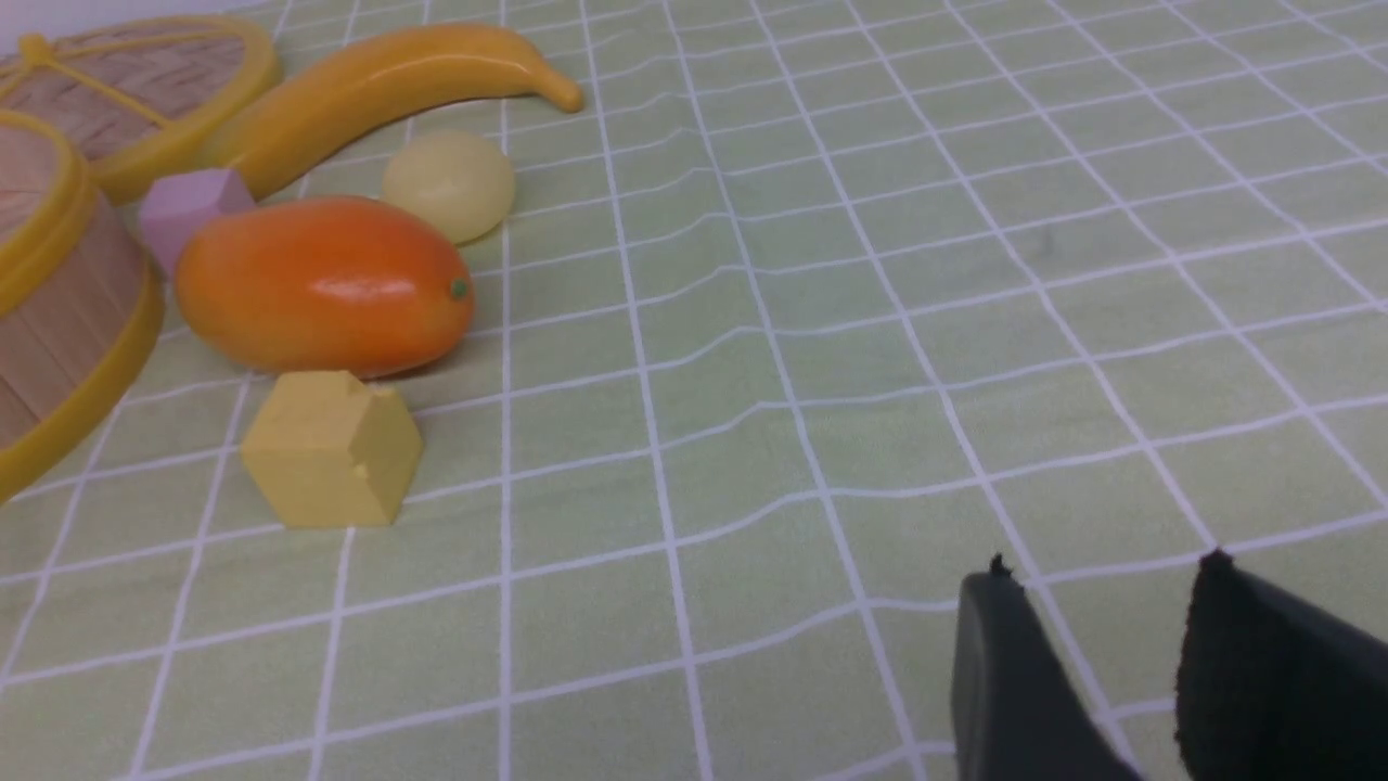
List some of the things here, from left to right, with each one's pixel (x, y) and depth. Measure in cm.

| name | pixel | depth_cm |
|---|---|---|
| round wicker basket | [81, 303] | 36.0 |
| round wicker basket | [139, 100] | 51.1 |
| purple block | [175, 207] | 40.5 |
| yellow block | [325, 449] | 28.7 |
| yellow banana | [360, 88] | 48.8 |
| orange papaya | [364, 287] | 32.7 |
| pale yellow ball | [461, 183] | 40.8 |

